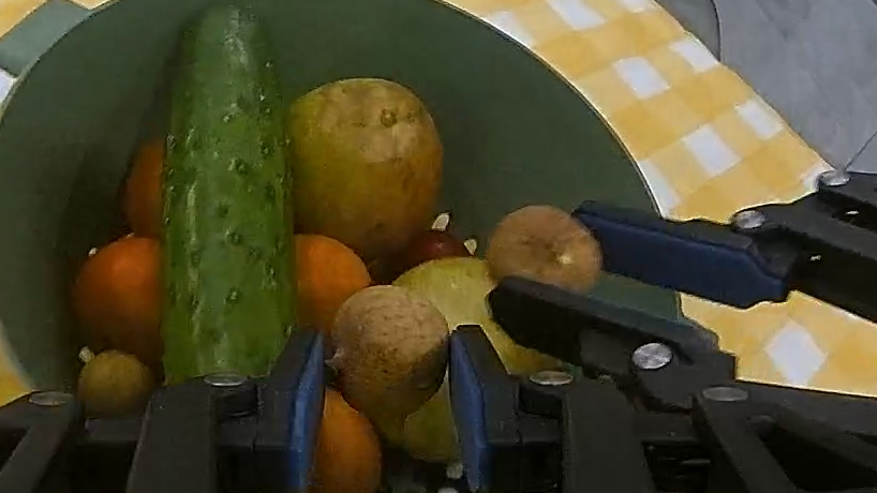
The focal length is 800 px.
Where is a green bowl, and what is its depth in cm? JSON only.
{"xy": [38, 128], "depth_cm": 20.8}
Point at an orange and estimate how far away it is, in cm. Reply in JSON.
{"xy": [338, 460], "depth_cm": 20.2}
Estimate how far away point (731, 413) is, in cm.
9.1
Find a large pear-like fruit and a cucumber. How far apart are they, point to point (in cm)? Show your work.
Large pear-like fruit: at (365, 165), depth: about 24.7 cm
Cucumber: at (225, 192), depth: about 20.6 cm
Difference across the image: about 3.6 cm
Depth difference = 24.7 - 20.6 = 4.1 cm
Total distance = sqrt(difference across the image^2 + depth difference^2) = sqrt(3.6^2 + 4.1^2) = 5.5 cm
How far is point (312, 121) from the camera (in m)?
0.252
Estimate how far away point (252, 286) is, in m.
0.193
